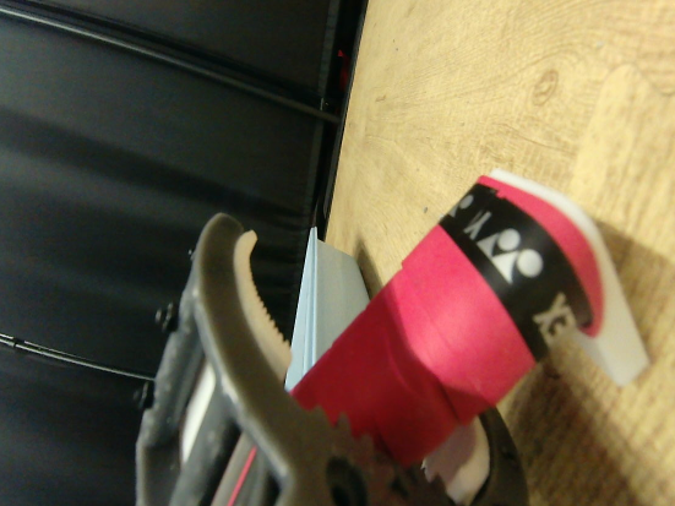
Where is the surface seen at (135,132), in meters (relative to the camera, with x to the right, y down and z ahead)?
(-0.295, -0.175, 0.516)

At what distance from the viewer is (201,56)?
484 mm

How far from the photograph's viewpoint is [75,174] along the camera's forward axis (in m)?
0.531

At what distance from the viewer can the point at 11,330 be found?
23.39 inches

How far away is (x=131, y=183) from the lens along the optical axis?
544 millimetres

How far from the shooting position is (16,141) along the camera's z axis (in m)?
0.507

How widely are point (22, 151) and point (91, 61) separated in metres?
0.171

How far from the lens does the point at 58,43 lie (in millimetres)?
465

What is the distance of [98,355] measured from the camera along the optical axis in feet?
2.077

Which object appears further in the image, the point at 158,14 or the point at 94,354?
the point at 94,354

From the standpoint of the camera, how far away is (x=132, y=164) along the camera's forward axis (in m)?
0.534

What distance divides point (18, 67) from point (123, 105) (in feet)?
0.482

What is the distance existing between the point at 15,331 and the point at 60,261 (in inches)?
5.76

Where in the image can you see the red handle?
[450,342]

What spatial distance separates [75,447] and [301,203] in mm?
544

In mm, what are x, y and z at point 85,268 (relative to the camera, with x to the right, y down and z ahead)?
(-405, 25, 584)
